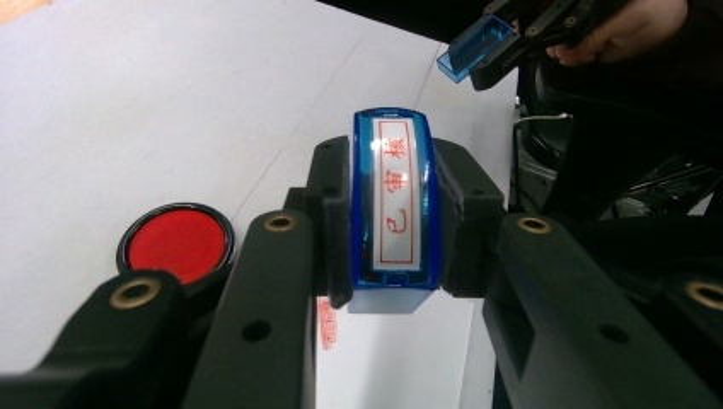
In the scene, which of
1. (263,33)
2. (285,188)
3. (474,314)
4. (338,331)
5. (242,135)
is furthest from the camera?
(263,33)

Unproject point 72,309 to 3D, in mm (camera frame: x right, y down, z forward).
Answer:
(-165, 60, 210)

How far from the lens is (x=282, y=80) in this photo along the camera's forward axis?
1.216 ft

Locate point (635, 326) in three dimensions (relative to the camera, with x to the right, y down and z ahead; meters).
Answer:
(0.040, 0.018, 0.054)

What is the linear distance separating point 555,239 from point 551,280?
0.049 feet

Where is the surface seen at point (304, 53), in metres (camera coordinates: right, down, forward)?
(-0.063, -0.166, 0.406)

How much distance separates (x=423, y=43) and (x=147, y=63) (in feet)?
1.028

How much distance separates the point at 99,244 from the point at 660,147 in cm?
45.0

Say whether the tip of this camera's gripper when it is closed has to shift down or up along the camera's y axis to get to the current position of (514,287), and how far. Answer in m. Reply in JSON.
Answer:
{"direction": "down", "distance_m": 0.021}

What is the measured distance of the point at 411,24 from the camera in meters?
0.568

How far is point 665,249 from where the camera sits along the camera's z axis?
0.337 metres

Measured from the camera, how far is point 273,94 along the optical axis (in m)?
0.357

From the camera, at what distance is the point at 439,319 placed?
9.74 inches

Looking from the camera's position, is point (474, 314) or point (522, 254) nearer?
point (522, 254)

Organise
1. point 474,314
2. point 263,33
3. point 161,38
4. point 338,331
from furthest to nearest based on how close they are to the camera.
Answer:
point 263,33 → point 161,38 → point 474,314 → point 338,331

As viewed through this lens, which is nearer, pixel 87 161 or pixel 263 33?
pixel 87 161

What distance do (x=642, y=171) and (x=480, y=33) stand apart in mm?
235

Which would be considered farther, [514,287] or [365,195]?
[365,195]

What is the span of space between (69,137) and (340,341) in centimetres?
25.8

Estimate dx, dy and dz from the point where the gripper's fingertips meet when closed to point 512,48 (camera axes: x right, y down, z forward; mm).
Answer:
(97, -100, 139)

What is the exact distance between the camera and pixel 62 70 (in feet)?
1.063

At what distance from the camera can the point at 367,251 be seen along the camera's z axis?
3.80 inches

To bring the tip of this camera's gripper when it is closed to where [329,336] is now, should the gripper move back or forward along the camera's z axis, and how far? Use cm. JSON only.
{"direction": "forward", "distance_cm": 12.0}

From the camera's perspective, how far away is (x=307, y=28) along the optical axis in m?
0.440

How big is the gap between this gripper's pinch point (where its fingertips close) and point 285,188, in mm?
193

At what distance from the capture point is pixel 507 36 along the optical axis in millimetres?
250

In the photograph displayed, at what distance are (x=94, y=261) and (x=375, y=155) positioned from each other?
0.218 metres
